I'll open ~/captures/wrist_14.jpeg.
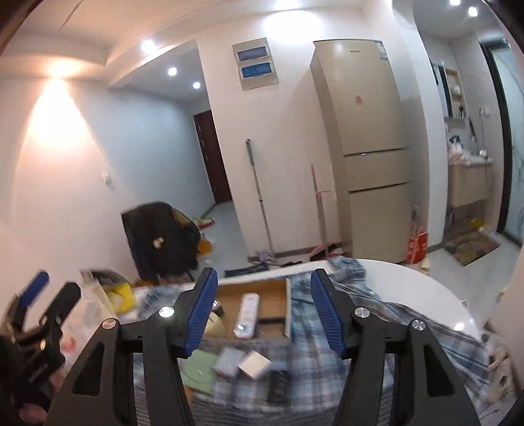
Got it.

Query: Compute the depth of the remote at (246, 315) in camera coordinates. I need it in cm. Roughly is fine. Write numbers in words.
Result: Forty-five centimetres.
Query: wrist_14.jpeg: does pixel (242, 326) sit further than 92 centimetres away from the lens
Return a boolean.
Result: False
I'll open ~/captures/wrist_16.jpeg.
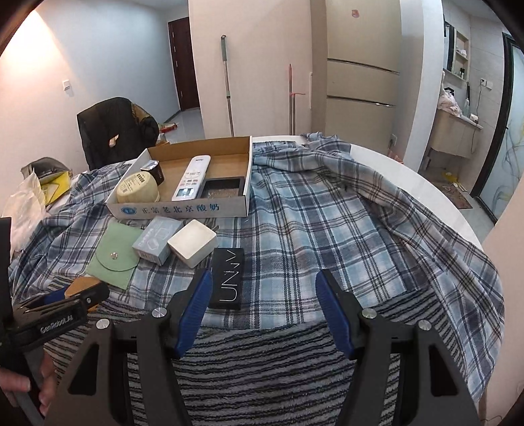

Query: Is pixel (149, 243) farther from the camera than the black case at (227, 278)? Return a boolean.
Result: True
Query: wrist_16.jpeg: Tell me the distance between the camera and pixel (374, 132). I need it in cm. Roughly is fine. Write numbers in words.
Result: One hundred twenty-one centimetres.
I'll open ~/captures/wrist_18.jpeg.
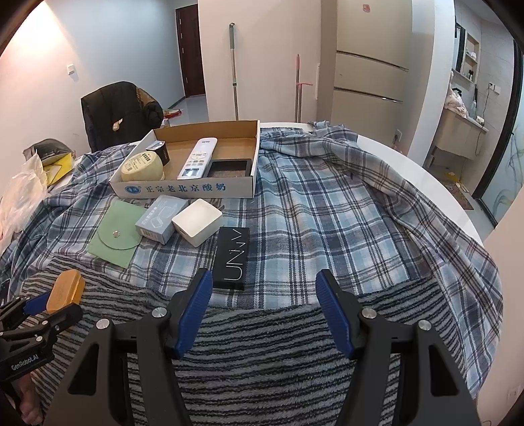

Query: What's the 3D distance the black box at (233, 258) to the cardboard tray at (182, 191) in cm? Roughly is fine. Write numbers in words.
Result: Fourteen centimetres.
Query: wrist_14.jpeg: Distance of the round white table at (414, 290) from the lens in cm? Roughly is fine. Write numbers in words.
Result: Thirty-nine centimetres.
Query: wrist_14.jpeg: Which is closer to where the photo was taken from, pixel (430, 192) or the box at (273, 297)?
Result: The box at (273, 297).
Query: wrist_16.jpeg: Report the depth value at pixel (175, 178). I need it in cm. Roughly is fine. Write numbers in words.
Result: Thirty-seven centimetres.
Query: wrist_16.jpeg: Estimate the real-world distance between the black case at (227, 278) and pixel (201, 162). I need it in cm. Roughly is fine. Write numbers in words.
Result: Twenty-six centimetres.
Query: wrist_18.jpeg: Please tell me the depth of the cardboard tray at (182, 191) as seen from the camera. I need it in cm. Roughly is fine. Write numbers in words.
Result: Twenty-eight centimetres.
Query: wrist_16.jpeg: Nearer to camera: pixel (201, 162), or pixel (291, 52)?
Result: Pixel (201, 162).
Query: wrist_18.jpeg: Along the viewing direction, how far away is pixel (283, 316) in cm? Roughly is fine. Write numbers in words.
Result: Fifteen centimetres.
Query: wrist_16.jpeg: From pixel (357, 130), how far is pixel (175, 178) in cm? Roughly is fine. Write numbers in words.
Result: One hundred twenty-eight centimetres.
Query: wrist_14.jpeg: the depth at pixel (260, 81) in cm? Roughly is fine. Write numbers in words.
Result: One hundred fifty-four centimetres.
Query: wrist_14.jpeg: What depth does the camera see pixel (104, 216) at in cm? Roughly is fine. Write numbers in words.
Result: One hundred sixty-six centimetres.
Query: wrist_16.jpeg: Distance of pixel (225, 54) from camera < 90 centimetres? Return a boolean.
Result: False
